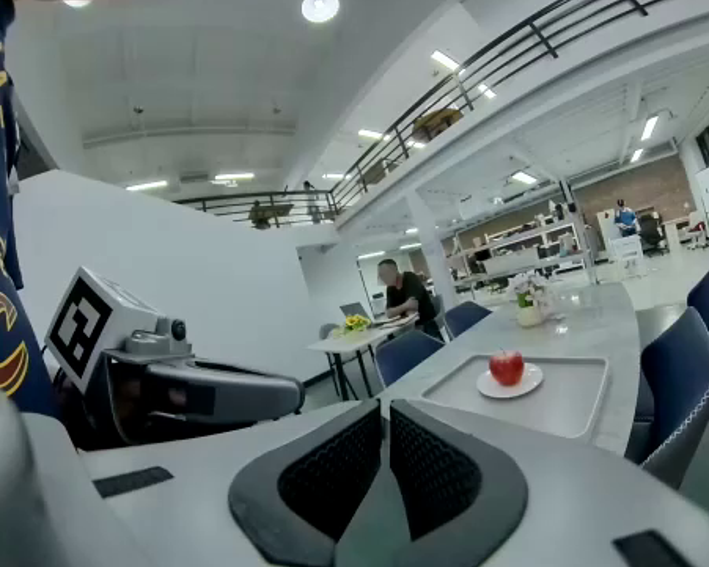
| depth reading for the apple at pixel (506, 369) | 0.4 m |
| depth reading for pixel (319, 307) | 5.5 m |
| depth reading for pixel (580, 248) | 2.1 m |
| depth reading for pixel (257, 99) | 3.8 m |
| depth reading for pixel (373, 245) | 6.1 m |
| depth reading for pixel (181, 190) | 4.9 m |
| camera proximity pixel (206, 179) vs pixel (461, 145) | pixel (461, 145) |
